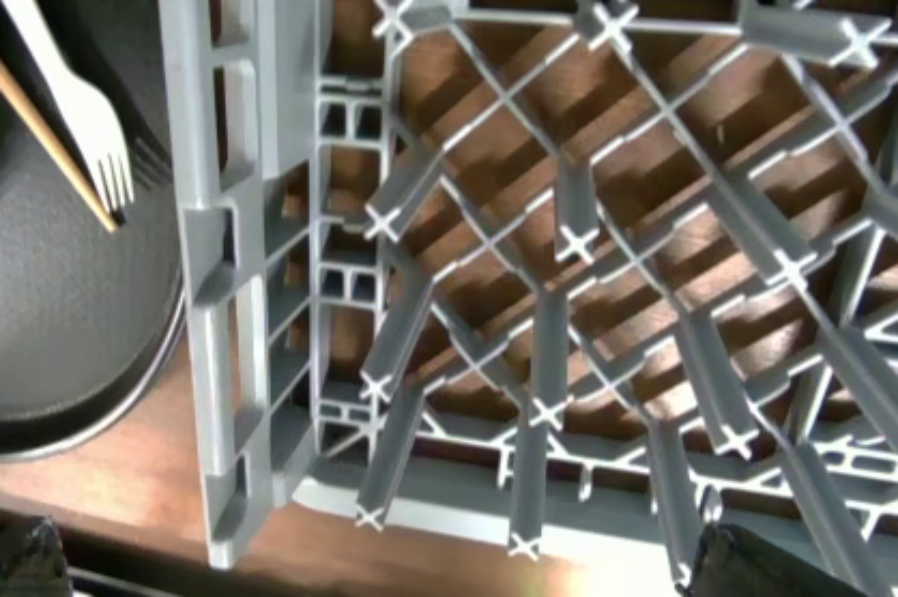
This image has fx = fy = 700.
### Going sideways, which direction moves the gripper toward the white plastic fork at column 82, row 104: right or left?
left

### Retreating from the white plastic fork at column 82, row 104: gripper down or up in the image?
down

